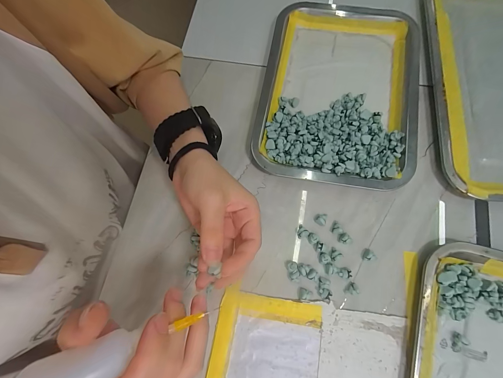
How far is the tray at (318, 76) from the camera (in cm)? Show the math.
Endpoints: (335, 4), (335, 183)
True span ≈ 23.1 cm
Span in the image = 183 - 4 = 179 px
Focal length ≈ 250 px
Distance from the camera = focal length * true span / span in the image = 250 * 23.1 / 179 = 32.3 cm
